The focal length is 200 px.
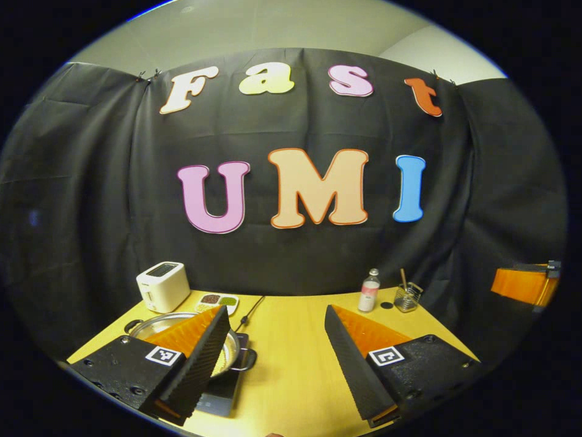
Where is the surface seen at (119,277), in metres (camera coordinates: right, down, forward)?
(-0.777, 0.303, 0.592)

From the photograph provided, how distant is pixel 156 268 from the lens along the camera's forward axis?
0.606m

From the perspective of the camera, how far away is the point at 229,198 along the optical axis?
2.189ft

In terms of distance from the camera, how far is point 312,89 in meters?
0.593

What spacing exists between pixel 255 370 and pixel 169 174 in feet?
2.673

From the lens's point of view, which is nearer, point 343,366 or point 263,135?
point 343,366

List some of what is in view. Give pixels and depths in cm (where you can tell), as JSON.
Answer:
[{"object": "wooden table", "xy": [290, 372]}, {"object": "glass jar", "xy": [408, 298]}, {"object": "black cord", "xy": [251, 307]}, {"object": "white toaster", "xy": [162, 285], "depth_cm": 52.2}, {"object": "small clear bottle", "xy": [369, 291]}, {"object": "dark induction cooktop", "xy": [219, 396]}]

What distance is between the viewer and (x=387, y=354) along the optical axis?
61 mm

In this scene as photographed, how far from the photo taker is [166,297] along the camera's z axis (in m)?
0.524

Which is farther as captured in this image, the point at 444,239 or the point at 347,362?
the point at 444,239

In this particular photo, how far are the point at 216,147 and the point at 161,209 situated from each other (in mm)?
367

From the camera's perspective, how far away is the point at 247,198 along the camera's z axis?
670 millimetres

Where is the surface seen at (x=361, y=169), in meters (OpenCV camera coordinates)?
(0.248, -0.195, 0.632)

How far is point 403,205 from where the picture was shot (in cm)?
64.7

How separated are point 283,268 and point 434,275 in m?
0.684

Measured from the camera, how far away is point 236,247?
27.46 inches

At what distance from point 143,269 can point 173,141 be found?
0.669 metres

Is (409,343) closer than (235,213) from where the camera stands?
Yes
